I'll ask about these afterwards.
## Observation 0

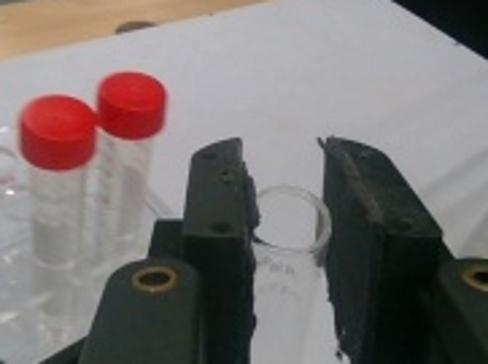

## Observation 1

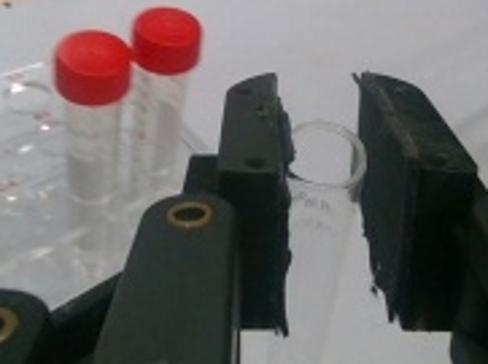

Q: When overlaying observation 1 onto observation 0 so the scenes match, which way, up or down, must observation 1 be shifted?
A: down
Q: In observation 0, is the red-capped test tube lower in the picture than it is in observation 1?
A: yes
